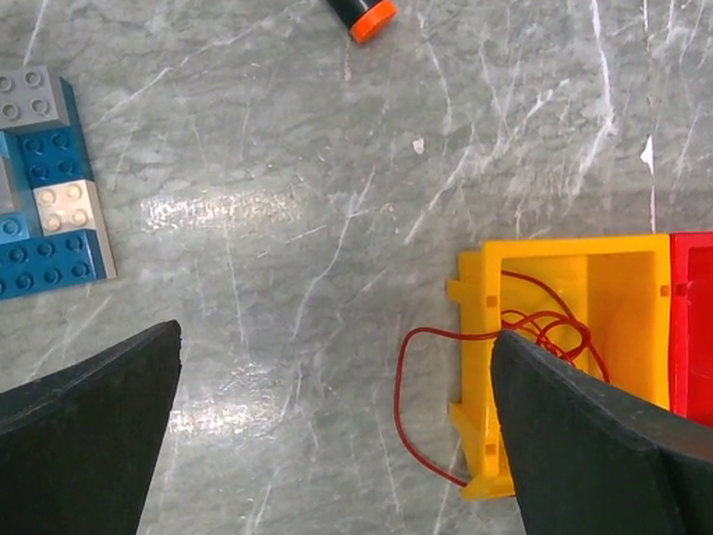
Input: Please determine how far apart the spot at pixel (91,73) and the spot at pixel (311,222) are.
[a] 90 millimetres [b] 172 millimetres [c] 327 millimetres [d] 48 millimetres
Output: b
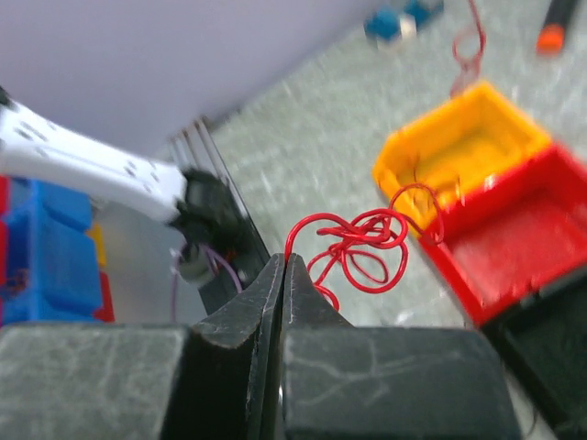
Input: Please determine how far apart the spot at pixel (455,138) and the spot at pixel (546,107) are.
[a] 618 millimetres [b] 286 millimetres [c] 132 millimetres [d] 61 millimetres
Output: c
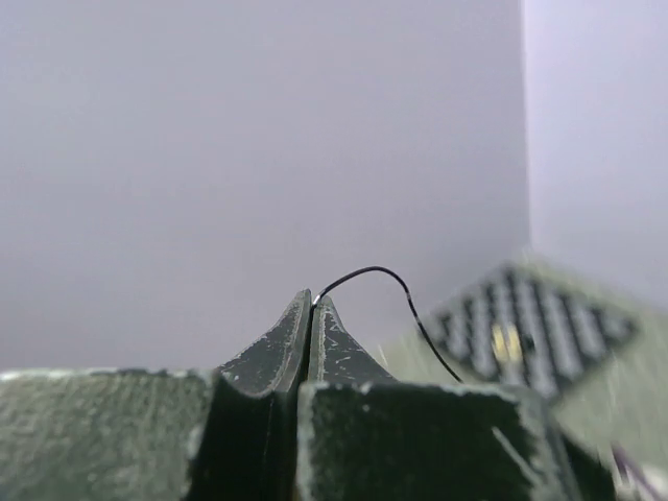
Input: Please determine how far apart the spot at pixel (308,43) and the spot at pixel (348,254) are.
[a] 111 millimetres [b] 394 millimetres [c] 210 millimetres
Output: b
